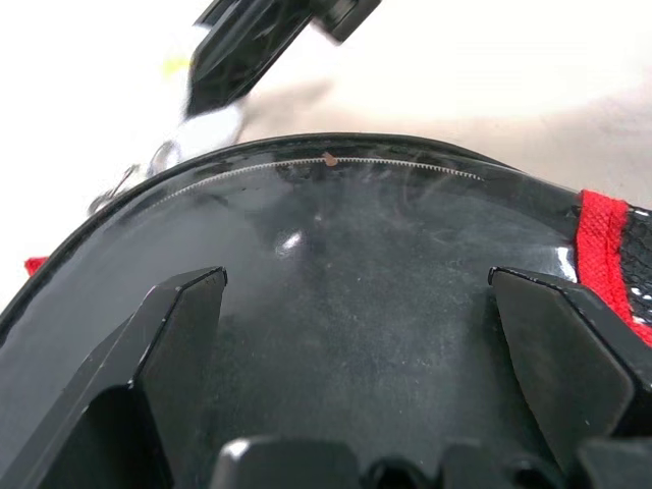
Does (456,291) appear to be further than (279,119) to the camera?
No

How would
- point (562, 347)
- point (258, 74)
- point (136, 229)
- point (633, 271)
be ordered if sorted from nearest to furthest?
point (562, 347) → point (633, 271) → point (136, 229) → point (258, 74)

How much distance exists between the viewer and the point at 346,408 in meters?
0.092

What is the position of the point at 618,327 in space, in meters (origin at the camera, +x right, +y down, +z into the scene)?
(0.049, 0.013, 0.067)

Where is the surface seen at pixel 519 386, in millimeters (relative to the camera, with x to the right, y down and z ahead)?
(44, 31, 91)

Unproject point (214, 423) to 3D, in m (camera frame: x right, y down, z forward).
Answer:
(-0.025, 0.040, 0.093)

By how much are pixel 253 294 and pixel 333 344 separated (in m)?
0.027

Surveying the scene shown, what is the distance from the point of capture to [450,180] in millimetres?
133

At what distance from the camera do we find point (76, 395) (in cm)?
5.7

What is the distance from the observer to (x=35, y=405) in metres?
0.101

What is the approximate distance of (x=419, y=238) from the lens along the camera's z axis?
0.121m

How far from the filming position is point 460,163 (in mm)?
134

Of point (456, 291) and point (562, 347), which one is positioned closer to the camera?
point (562, 347)

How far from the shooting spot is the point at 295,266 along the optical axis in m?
0.119

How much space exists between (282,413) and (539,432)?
0.183 feet

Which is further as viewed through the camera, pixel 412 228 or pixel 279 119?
pixel 279 119

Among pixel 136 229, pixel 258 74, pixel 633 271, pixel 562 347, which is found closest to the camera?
pixel 562 347

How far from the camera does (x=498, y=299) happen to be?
0.323 feet

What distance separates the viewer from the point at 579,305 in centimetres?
7.1

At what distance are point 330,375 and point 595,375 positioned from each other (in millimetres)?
54

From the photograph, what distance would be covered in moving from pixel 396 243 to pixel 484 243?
0.025 metres
